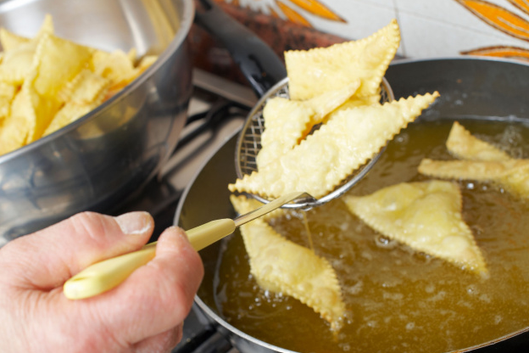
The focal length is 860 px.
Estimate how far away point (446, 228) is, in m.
0.63
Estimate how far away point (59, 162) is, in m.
0.66
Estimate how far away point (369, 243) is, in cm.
65.6
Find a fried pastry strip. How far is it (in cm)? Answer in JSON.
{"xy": [334, 150], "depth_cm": 58.9}
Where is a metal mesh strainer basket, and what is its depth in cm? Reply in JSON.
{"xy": [253, 148], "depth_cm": 68.3}
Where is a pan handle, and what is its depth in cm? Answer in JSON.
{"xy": [240, 43], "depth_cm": 73.7}
